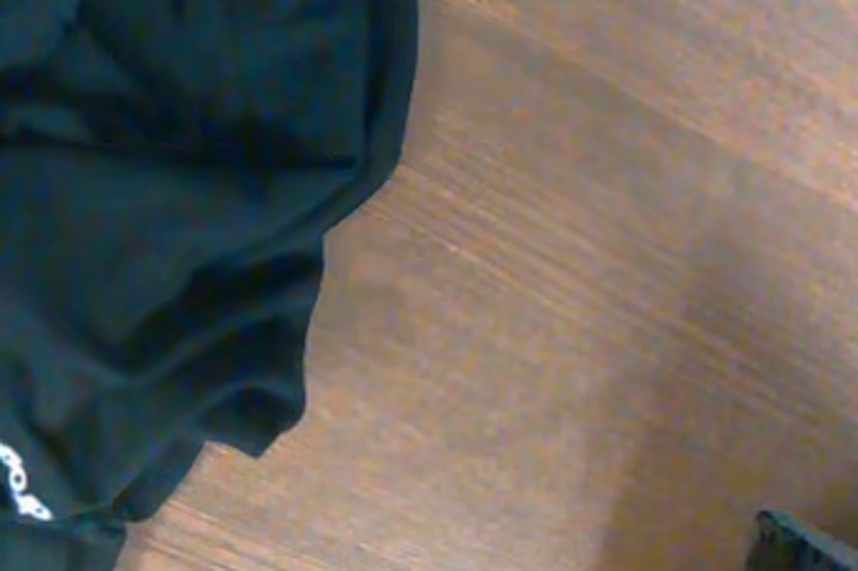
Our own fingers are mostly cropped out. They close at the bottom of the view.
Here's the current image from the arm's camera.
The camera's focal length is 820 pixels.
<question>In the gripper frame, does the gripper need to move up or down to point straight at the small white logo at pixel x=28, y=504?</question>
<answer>The gripper should go down.</answer>
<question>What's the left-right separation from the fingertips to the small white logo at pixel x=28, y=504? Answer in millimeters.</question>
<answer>About 111 mm left, I think.</answer>
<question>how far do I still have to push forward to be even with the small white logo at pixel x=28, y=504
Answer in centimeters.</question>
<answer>14.1 cm along the approach axis.</answer>
